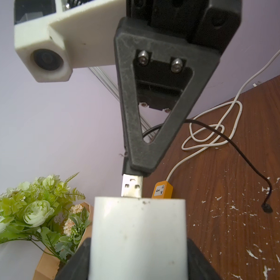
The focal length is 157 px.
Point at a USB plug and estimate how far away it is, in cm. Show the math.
Location: (131, 186)
Edges: (122, 185), (142, 187)
Size in the image = sqrt((142 - 122)**2 + (187 - 185)**2) = 20 px
Physical size ~ 1.1 cm
Distance = focal length * physical size / size in the image = 157 * 1.1 / 20 = 8.6 cm
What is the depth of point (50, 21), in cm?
10.2
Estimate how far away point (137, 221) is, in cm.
7.4
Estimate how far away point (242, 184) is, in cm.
33.7
